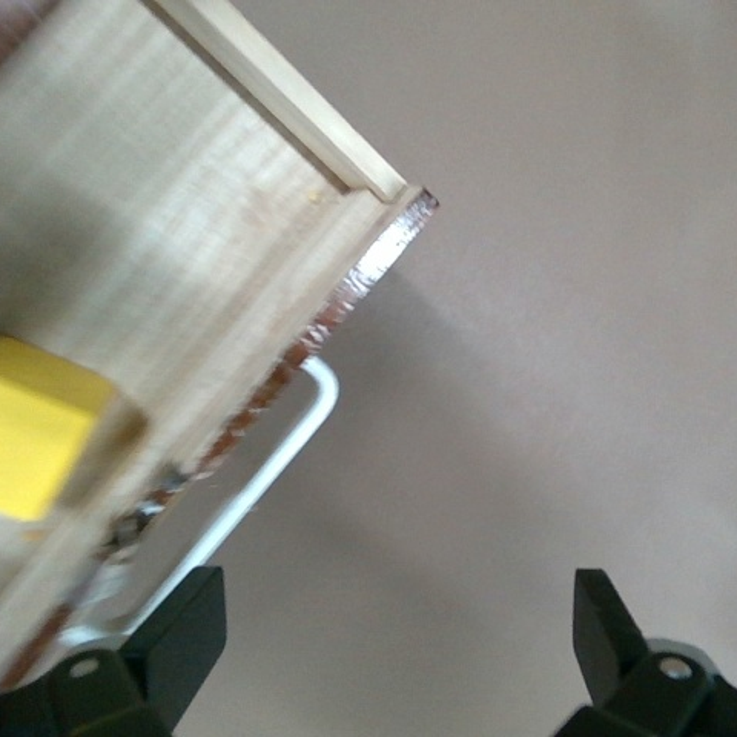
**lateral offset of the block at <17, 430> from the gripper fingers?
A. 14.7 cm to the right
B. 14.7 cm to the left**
B

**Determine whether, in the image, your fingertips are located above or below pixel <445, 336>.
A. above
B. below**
B

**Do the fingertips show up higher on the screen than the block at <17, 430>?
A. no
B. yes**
A

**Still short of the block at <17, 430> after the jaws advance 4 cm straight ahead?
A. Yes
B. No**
A

